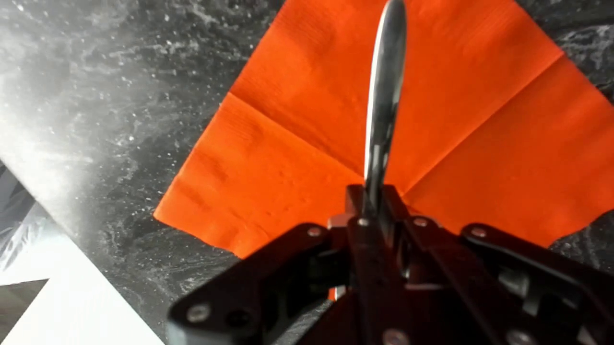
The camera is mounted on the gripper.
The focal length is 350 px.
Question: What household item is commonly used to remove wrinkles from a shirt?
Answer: A clothes iron

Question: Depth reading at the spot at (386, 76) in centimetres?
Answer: I'd estimate 13.7 cm.

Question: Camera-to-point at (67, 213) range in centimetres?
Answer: Close to 26.2 cm.

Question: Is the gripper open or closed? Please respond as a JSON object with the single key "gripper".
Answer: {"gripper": "closed"}

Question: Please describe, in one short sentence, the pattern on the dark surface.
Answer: The dark surface has a pale, marbled pattern of streaks and specks.

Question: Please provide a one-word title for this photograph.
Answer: Napkin

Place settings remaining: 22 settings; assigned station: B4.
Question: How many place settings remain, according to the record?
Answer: 22 settings

